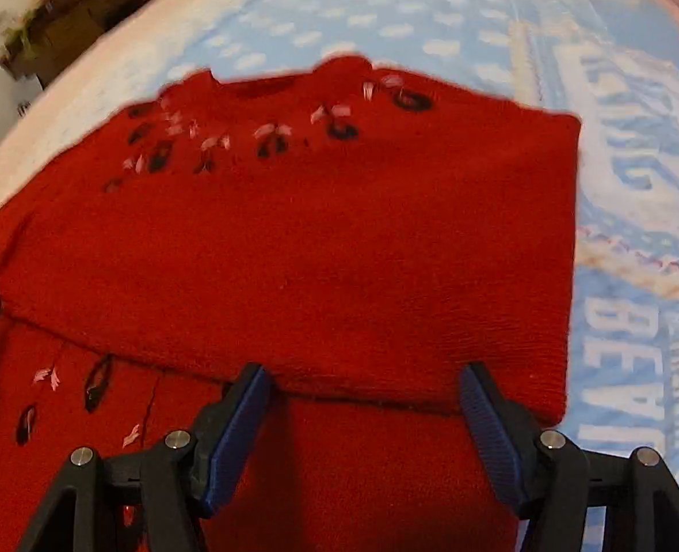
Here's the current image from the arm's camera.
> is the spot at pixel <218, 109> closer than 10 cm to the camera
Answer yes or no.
no
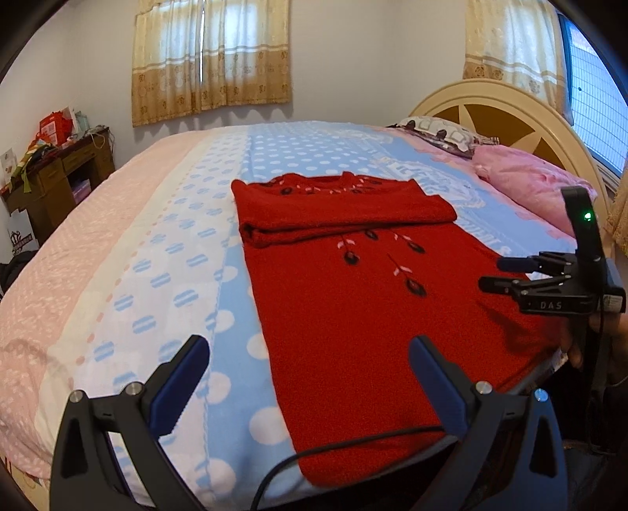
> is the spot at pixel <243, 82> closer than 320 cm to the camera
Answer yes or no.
yes
